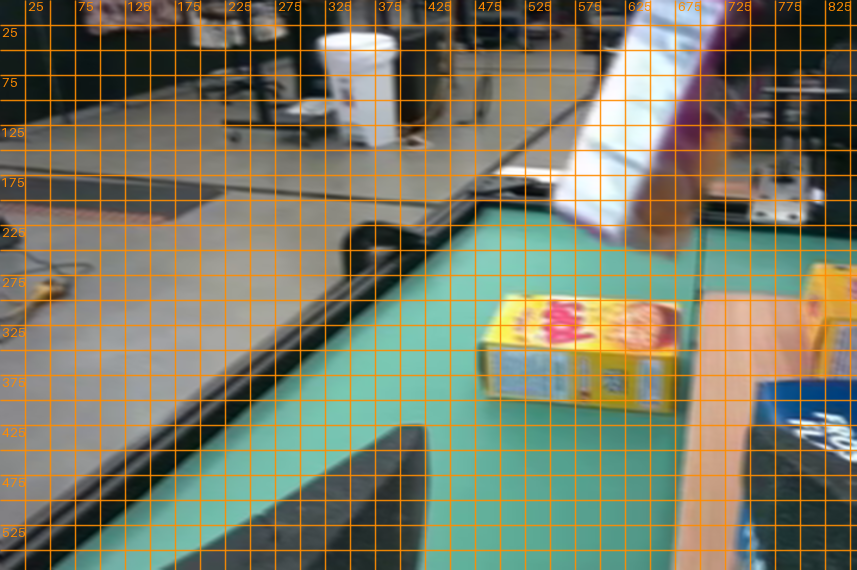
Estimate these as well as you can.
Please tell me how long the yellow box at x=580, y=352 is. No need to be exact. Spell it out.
one hundred twenty millimetres

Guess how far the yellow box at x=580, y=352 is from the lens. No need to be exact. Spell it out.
four hundred twenty-nine millimetres

